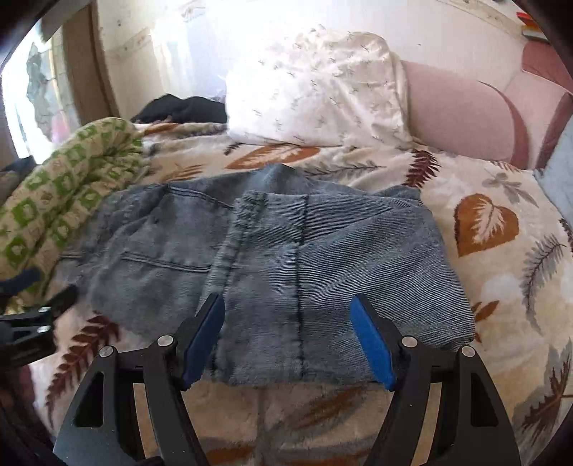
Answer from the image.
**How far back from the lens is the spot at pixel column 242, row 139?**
418 millimeters

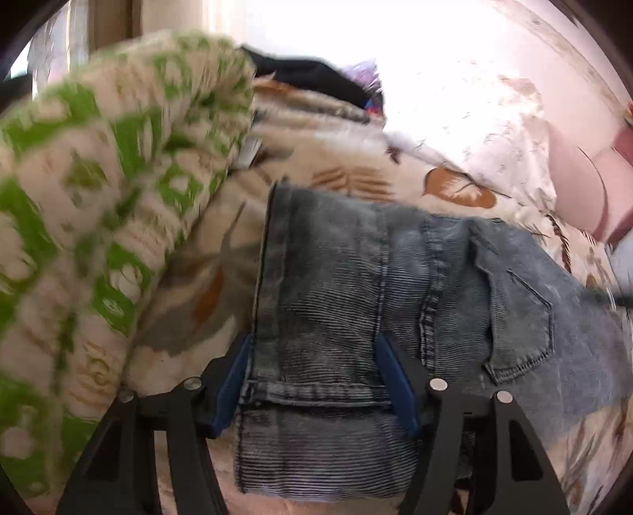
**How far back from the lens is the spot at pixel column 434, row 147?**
299 millimeters

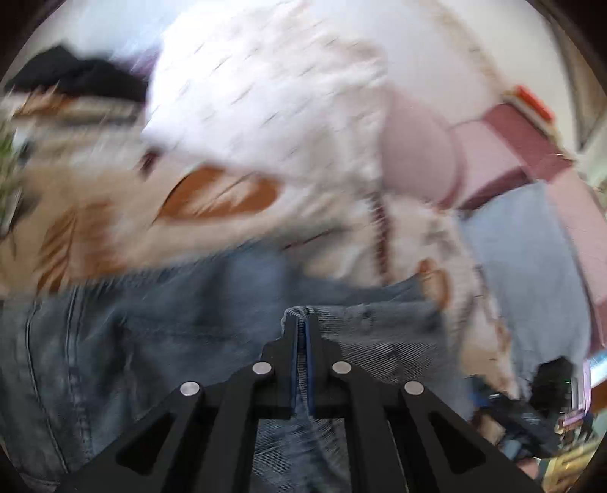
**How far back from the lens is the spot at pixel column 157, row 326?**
130 millimeters

